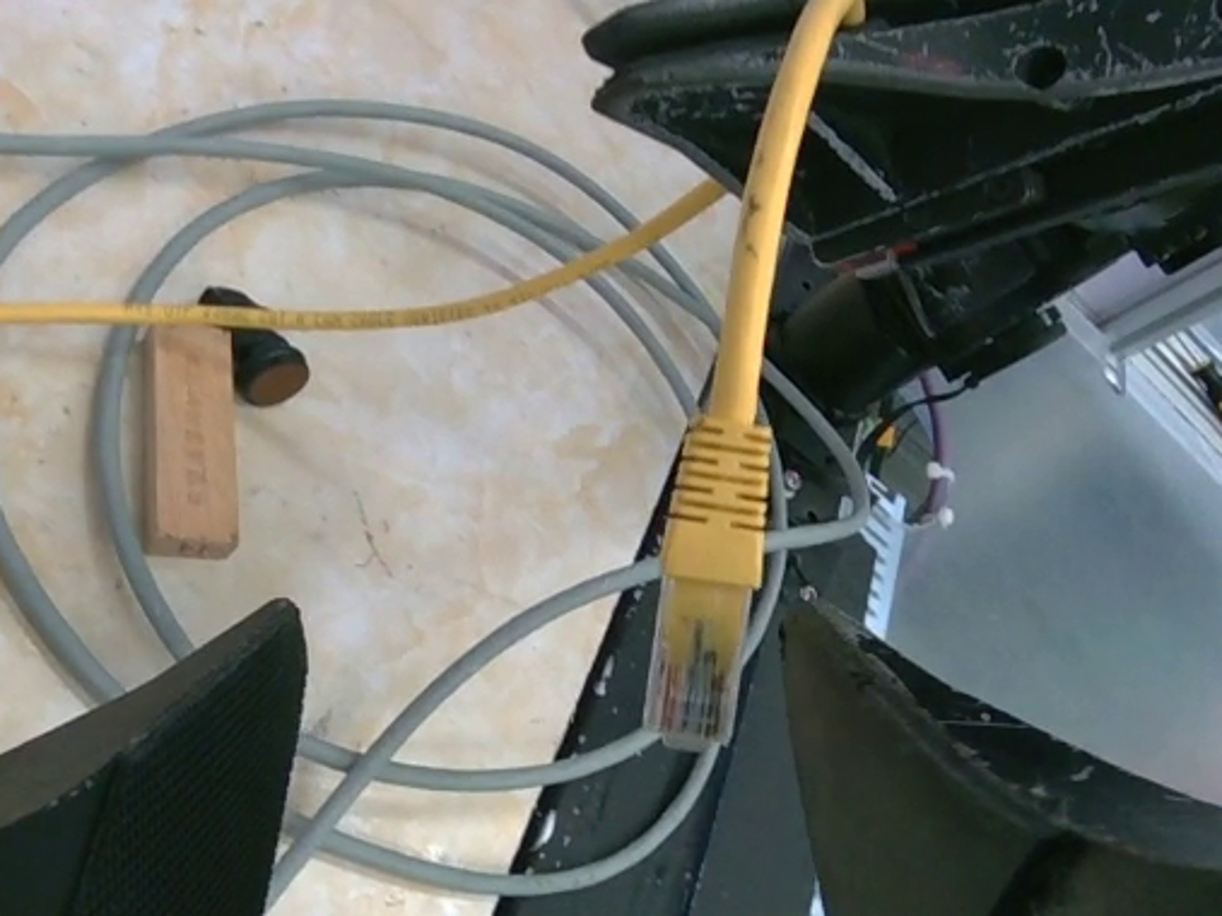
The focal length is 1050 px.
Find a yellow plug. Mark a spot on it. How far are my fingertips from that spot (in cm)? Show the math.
Where the fingertips would meet: pixel (544, 627), depth ≈ 14.9 cm
Yellow plug: pixel (721, 461), depth ≈ 13.6 cm
Ahead = object depth − fingertip depth = 13.6 − 14.9 = -1.3 cm
Right of the fingertips ≈ 2.3 cm
Down from the fingertips ≈ -2.3 cm
Total distance = √(ahead² + right² + down²) = √((-1.3)² + 2.3² + (-2.3)²) = 3.5 cm
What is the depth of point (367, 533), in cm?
35.4
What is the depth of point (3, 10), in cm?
35.6
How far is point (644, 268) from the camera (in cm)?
48.6
